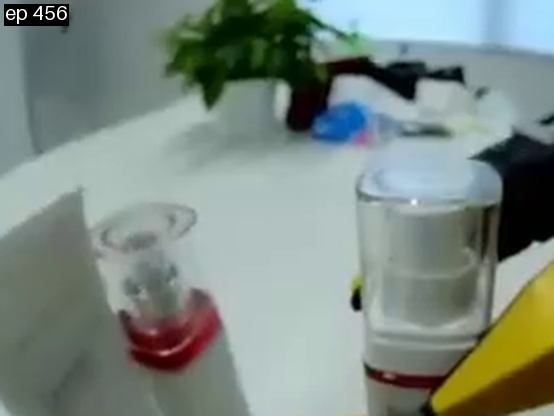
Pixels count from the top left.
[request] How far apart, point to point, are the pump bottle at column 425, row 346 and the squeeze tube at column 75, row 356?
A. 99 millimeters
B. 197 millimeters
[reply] A. 99 millimeters
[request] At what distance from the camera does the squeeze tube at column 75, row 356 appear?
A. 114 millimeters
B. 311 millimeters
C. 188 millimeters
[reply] A. 114 millimeters
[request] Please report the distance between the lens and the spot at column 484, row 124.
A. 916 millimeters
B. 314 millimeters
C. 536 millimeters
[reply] A. 916 millimeters
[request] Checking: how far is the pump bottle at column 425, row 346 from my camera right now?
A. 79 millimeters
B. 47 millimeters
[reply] A. 79 millimeters
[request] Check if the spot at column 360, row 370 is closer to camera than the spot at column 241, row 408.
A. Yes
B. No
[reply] B. No
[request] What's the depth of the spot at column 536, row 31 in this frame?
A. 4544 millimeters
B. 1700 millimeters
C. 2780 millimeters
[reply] B. 1700 millimeters
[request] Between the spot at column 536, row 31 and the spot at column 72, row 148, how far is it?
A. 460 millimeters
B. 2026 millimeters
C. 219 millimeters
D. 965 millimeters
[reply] B. 2026 millimeters
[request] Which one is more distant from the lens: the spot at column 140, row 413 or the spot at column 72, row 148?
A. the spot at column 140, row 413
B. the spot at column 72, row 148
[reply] B. the spot at column 72, row 148
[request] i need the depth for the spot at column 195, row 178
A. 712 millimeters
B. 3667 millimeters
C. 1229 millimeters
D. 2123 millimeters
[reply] A. 712 millimeters
